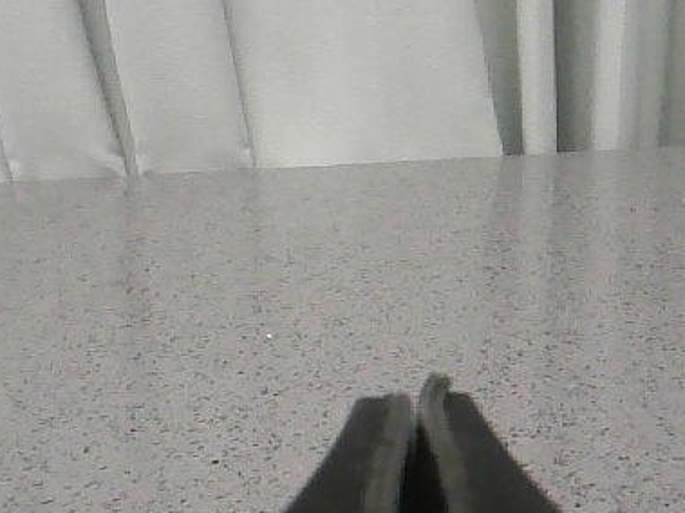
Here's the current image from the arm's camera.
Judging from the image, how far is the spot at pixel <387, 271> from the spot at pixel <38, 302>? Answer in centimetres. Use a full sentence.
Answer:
Taking depth into account, the spot at pixel <387, 271> and the spot at pixel <38, 302> are 18cm apart.
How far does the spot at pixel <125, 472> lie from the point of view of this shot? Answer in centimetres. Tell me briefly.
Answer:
The spot at pixel <125, 472> sits 31cm from the camera.
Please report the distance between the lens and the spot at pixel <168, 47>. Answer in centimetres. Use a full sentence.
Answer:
Relative to the camera, the spot at pixel <168, 47> sits at a depth of 66cm.
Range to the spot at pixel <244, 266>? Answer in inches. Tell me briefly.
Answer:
The depth of the spot at pixel <244, 266> is 19in.
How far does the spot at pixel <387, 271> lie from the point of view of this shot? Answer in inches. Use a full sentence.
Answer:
The range from the camera to the spot at pixel <387, 271> is 18in.
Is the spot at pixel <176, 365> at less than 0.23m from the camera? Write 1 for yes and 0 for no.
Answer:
0
